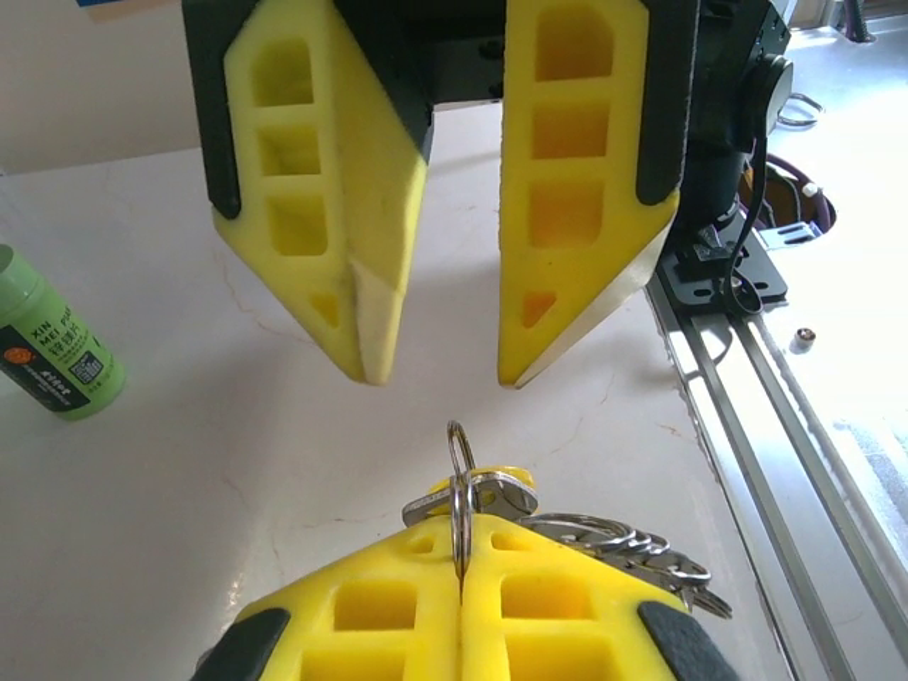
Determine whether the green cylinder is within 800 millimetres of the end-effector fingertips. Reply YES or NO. YES.
